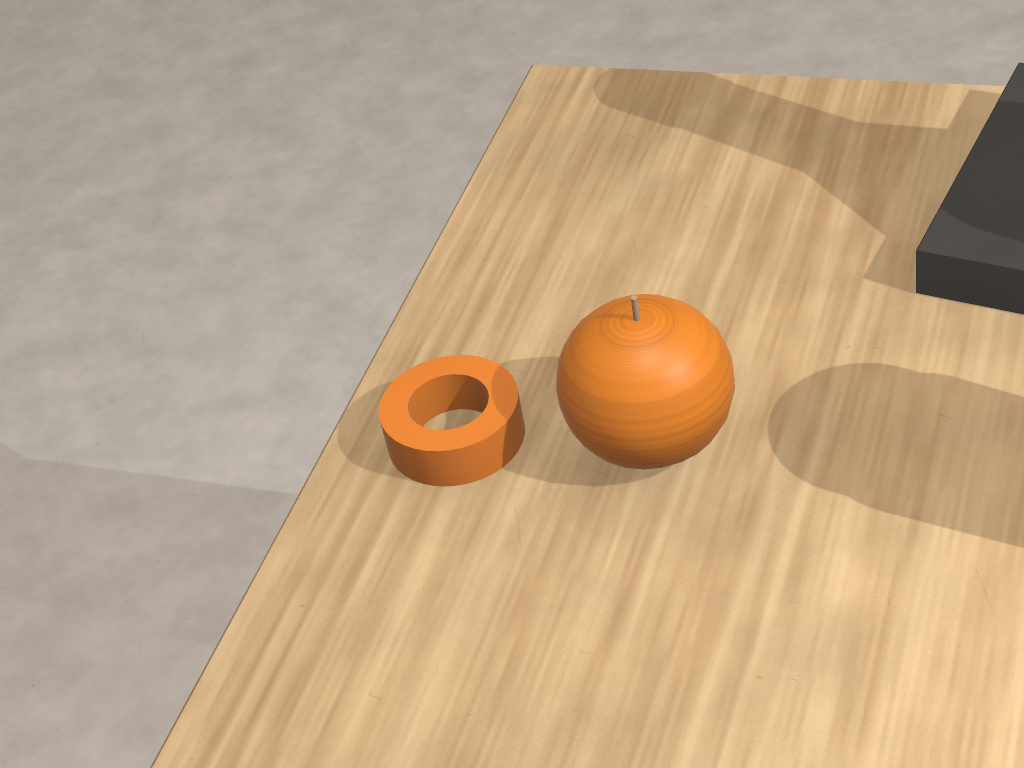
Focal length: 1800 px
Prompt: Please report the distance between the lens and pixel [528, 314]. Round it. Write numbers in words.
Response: seventy-six centimetres

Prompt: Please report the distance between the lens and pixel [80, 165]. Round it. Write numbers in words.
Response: two hundred forty-eight centimetres

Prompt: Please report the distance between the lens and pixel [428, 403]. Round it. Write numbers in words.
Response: seventy-two centimetres

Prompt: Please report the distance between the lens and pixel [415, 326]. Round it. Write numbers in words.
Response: seventy-seven centimetres

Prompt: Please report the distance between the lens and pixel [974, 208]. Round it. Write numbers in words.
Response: seventy-three centimetres

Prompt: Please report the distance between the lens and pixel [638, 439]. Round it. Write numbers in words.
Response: sixty-five centimetres

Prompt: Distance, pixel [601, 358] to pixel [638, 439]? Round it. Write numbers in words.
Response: three centimetres

